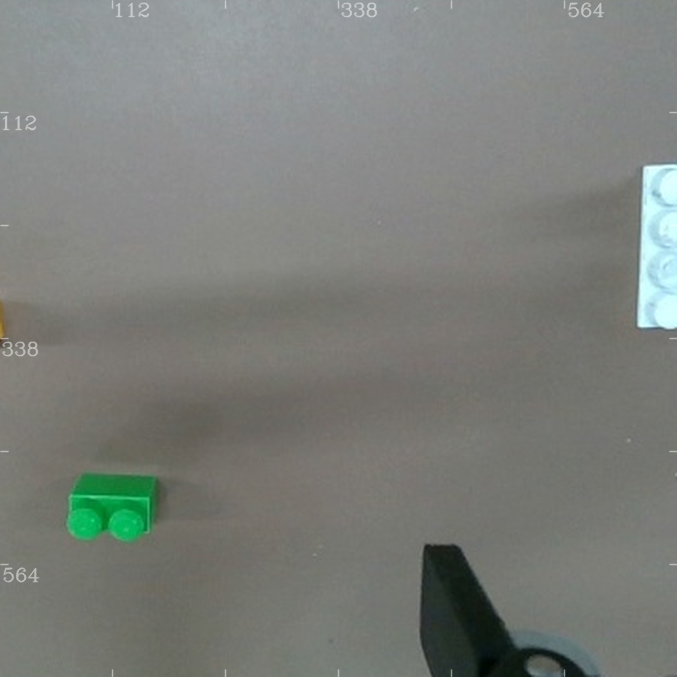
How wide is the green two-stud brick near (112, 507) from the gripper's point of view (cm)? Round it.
approximately 7 cm
